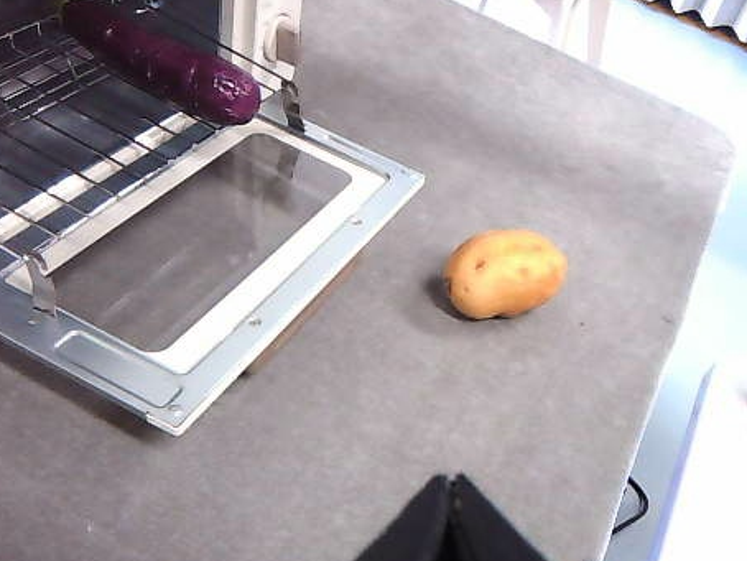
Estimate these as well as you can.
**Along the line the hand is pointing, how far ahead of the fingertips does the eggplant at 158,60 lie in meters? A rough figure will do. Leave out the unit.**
0.39

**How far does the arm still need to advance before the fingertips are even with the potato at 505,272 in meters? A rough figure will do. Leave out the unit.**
0.40

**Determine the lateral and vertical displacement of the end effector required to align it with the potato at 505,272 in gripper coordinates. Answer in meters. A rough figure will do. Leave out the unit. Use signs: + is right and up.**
0.04, -0.06

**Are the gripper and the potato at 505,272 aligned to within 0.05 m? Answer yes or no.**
no

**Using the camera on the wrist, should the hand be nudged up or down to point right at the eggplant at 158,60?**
up

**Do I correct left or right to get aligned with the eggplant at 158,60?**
left

